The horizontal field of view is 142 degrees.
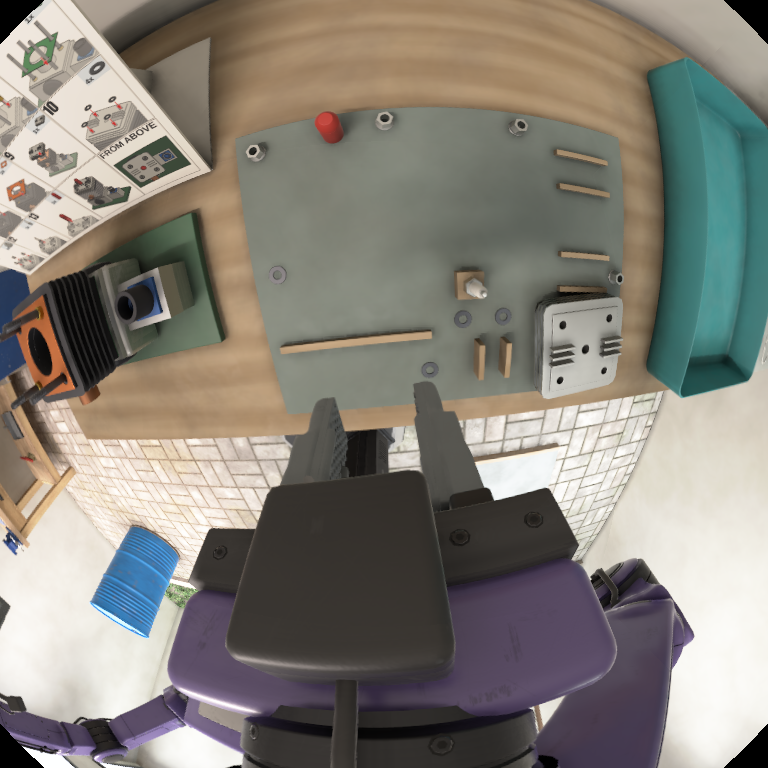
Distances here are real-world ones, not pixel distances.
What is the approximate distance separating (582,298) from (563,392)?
111mm

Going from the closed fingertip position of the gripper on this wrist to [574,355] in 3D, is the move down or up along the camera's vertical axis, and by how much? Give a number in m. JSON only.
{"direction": "up", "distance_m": 0.045}

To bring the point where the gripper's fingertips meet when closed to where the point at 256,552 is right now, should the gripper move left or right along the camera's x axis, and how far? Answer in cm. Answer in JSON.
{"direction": "left", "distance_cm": 1.8}

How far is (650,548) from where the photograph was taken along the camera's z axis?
1314 millimetres

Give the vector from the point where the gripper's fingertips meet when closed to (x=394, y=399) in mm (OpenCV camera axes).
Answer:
(15, 3, 196)

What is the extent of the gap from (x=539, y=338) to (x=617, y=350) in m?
0.107

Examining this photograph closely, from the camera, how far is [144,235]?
246 millimetres

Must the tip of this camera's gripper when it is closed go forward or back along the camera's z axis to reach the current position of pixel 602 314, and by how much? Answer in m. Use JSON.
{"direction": "forward", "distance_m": 0.116}

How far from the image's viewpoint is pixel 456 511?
68mm

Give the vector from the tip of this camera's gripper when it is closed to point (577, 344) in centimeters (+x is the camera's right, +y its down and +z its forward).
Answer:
(21.4, -5.8, 13.2)

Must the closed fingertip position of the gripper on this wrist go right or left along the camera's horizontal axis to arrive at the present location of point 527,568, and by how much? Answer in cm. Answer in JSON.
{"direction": "right", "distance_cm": 3.3}

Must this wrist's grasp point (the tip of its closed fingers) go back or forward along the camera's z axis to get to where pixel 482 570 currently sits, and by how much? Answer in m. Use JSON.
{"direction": "back", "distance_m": 0.105}

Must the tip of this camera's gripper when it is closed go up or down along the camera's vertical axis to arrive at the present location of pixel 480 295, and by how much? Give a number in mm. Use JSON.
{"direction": "up", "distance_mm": 90}

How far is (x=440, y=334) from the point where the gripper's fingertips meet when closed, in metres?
0.184

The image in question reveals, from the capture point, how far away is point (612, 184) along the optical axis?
22.9 cm

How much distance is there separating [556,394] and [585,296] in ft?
0.387

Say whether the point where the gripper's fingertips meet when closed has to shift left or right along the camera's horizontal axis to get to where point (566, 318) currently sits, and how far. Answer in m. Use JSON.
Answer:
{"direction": "right", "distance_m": 0.192}

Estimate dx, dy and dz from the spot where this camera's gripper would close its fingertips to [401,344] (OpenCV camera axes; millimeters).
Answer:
(21, -56, 165)

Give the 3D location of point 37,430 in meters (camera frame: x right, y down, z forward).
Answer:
(-3.076, 0.413, 1.458)

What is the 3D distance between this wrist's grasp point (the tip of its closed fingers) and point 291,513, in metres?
0.110
